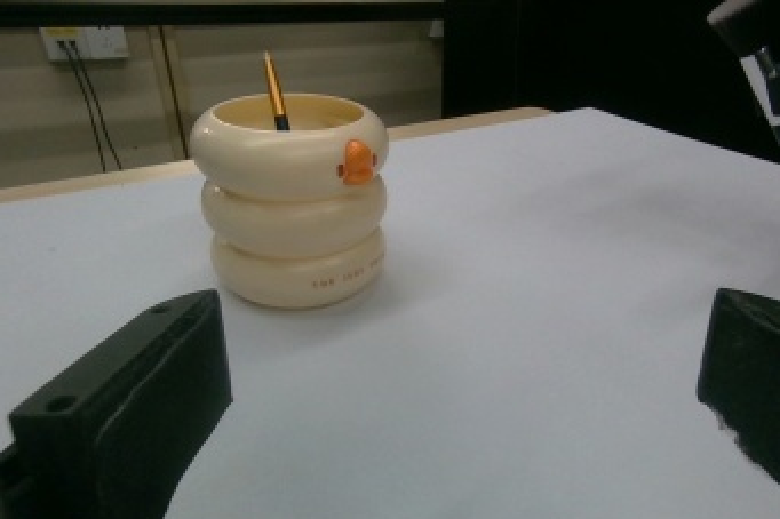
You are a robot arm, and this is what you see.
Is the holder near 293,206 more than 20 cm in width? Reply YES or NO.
NO
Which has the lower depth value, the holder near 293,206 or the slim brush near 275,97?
The holder, I think.
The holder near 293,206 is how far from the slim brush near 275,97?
Close to 8.2 cm.
